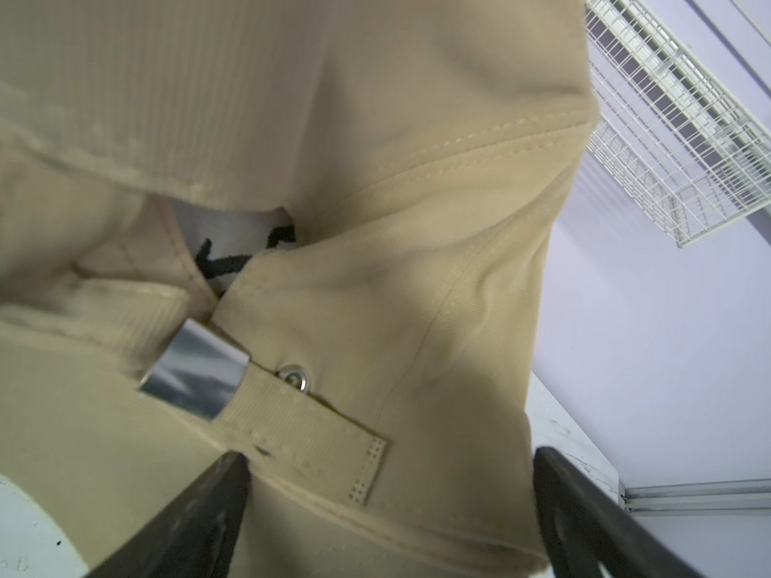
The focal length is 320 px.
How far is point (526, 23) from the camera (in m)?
0.09
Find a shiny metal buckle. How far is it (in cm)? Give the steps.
Position in the image: (193, 373)
Edge pixels: (163, 353), (232, 397)
Size in pixels = √((232 − 163)² + (397 − 353)²) = 82 px
Real size ≈ 2.1 cm
Depth = focal length × real size / size in pixels = 320 × 2.1 / 82 = 8.2 cm
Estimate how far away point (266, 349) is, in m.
0.10
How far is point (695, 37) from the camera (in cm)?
33.1
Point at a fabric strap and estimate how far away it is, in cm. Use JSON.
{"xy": [310, 430], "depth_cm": 9.5}
